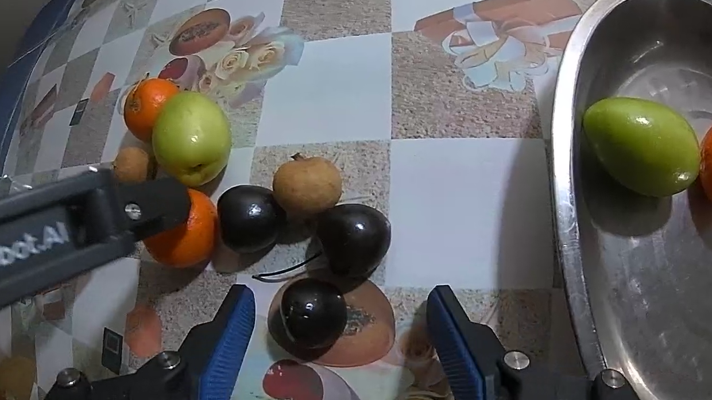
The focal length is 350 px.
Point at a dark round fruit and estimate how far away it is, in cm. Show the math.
Location: (312, 308)
Endpoints: (279, 313), (346, 313)
Size in the image = 346 - 279 = 67 px
Real size: about 2.4 cm
Distance = focal length * real size / size in the image = 350 * 2.4 / 67 = 12.5 cm
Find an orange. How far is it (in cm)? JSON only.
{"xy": [184, 246], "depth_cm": 13.9}
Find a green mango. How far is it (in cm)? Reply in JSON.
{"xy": [634, 127], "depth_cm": 8.9}
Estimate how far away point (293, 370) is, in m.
0.135
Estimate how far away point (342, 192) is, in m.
0.150
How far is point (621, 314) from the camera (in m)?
0.101
